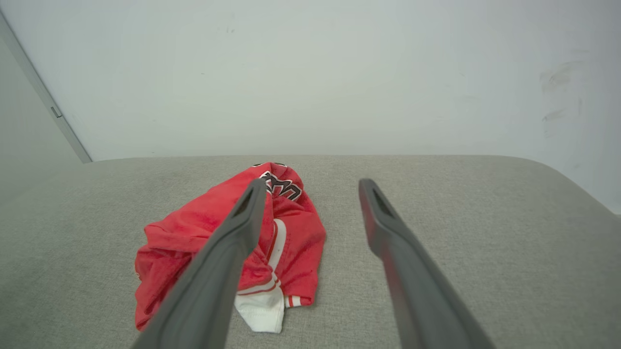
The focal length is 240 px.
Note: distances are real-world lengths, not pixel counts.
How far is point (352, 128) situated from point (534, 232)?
419 mm

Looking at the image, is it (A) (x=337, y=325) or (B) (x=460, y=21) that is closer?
(A) (x=337, y=325)

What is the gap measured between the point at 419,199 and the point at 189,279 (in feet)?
1.081

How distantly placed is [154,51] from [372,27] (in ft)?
1.772

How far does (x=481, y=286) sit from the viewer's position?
8.82 inches

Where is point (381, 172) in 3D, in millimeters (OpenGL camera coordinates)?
(124, -1, -408)

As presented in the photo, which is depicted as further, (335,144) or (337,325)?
(335,144)

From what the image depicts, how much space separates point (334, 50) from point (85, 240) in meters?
0.565

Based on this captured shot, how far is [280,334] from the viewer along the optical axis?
0.677 feet

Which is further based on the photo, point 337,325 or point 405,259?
point 337,325

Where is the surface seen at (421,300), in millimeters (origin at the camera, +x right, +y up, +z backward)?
(29, -33, -60)

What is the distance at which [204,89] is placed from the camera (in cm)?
62.4

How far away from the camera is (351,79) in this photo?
55.5cm

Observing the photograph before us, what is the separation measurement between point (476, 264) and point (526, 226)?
104mm

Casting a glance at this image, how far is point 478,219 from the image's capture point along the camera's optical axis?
11.66 inches

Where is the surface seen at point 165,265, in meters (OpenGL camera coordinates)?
(-0.137, -0.090, -0.222)

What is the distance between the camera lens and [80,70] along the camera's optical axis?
651mm

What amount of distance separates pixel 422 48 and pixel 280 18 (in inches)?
12.45

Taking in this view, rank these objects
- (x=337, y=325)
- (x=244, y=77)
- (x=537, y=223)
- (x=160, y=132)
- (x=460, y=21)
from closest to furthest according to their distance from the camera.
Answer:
(x=337, y=325) → (x=537, y=223) → (x=460, y=21) → (x=244, y=77) → (x=160, y=132)

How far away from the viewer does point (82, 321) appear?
228mm

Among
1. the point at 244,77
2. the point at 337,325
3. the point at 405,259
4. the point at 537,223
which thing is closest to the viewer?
the point at 405,259

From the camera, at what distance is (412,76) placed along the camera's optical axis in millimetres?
533

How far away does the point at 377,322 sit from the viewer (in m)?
0.205
